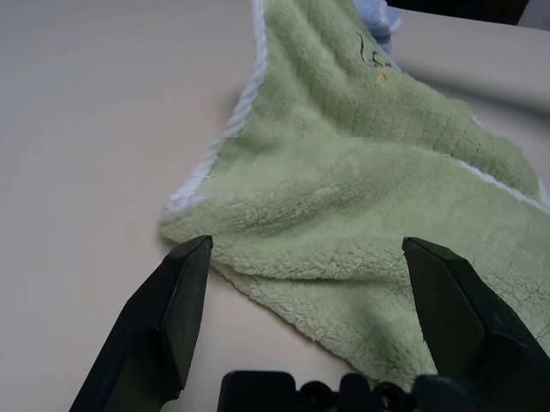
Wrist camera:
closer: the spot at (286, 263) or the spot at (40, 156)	the spot at (286, 263)
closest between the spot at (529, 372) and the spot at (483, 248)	the spot at (529, 372)
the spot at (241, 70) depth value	40.6 centimeters
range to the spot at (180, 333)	8.4 centimeters
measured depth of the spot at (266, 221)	16.9 centimeters
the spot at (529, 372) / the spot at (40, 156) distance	32.8 centimeters
